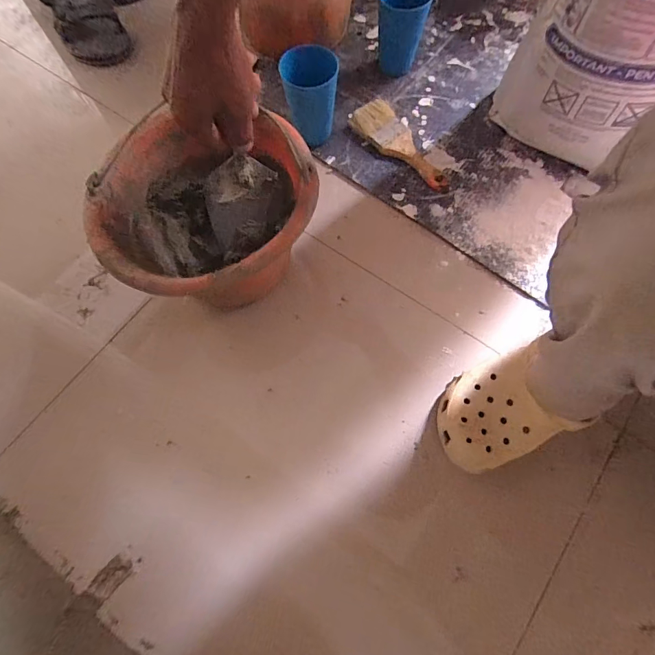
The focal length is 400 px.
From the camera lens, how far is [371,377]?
53.1 centimetres

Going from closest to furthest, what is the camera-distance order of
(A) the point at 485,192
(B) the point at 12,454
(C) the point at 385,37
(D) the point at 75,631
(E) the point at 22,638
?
1. (E) the point at 22,638
2. (D) the point at 75,631
3. (B) the point at 12,454
4. (A) the point at 485,192
5. (C) the point at 385,37

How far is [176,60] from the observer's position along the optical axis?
0.34 metres

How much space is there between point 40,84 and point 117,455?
0.67 meters

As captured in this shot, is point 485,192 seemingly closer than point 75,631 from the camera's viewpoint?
No

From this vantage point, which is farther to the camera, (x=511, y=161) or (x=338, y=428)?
(x=511, y=161)

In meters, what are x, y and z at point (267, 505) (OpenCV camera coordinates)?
(-0.071, 0.212, 0.476)

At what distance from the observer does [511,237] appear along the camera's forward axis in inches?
22.71

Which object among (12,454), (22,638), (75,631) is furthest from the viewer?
(12,454)

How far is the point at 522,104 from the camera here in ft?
1.89

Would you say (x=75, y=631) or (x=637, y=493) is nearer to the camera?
(x=75, y=631)

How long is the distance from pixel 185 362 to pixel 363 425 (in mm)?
248

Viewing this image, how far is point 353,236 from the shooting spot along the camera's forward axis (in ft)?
1.93

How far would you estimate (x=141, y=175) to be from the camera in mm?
499

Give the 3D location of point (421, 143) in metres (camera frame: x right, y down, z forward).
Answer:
(0.150, -0.293, 0.637)

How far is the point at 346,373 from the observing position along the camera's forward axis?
534 millimetres

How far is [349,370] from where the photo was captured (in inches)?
21.04

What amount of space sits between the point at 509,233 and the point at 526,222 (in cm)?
3.4

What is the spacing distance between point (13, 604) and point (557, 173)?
847 mm

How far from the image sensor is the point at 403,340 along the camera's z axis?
54.6 cm

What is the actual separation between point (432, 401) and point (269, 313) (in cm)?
24.5

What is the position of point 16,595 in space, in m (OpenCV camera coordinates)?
(-0.302, 0.261, 0.388)

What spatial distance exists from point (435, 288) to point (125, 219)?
40.6 cm
